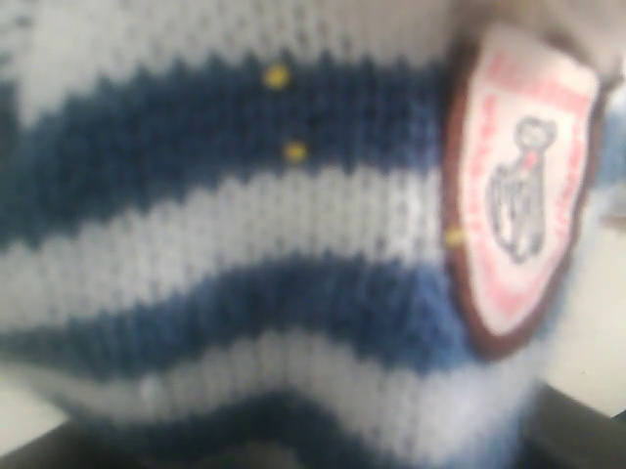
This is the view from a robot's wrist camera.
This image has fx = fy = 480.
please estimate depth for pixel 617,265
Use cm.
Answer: 25.5 cm.
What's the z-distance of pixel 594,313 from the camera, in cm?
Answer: 26.2 cm.
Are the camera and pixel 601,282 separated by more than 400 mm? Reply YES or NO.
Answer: NO.
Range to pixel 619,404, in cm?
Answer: 28.9 cm.
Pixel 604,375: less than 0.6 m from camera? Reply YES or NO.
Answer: YES.
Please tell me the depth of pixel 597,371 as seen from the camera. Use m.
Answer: 0.276 m.
